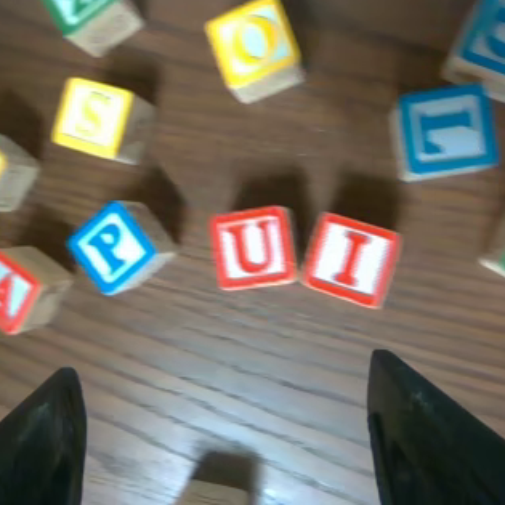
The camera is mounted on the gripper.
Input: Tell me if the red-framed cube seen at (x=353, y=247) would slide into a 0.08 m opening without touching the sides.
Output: Yep.
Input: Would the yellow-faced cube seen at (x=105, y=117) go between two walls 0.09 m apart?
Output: Yep.
